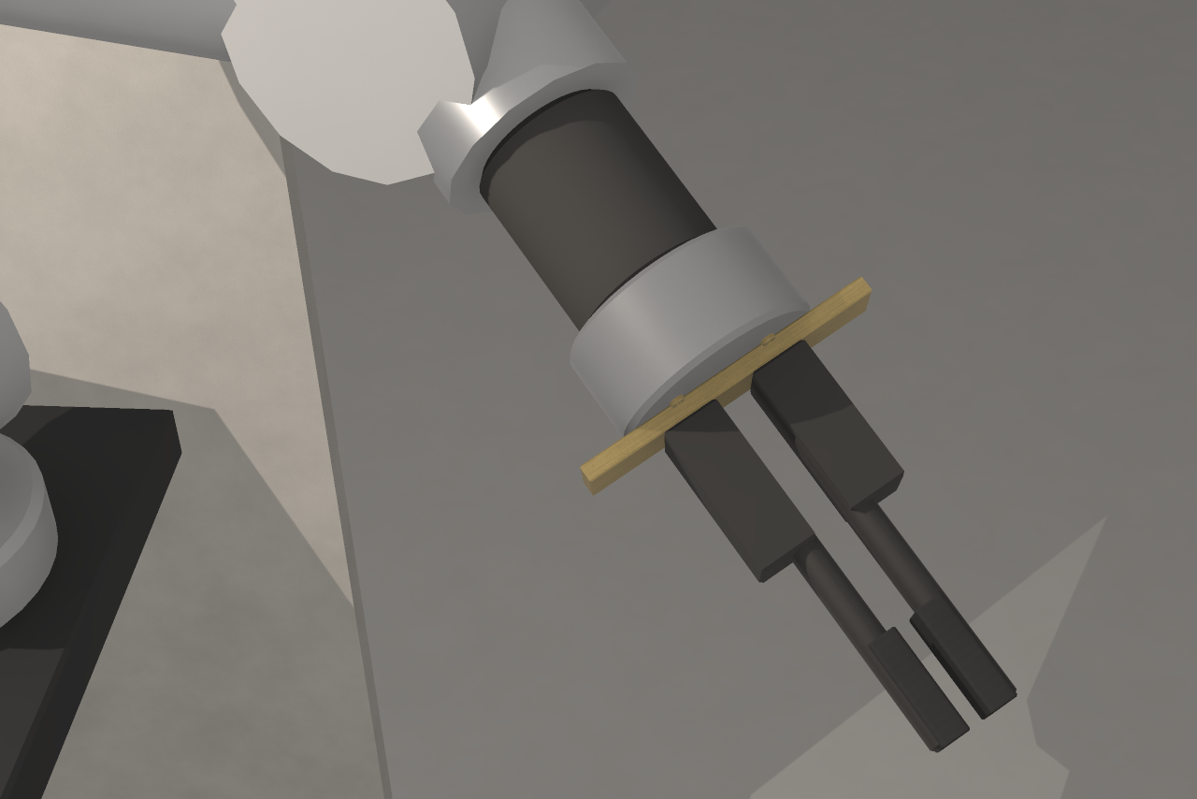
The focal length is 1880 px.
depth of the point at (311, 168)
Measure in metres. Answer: The estimated depth of the point at (311, 168) from the camera is 2.68 metres.
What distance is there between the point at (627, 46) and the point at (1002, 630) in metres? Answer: distance from the point at (627, 46) to the point at (1002, 630) is roughly 1.33 metres
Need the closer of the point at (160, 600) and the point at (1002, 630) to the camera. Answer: Comparing how far the point at (160, 600) and the point at (1002, 630) are from the camera, the nearer is the point at (160, 600).
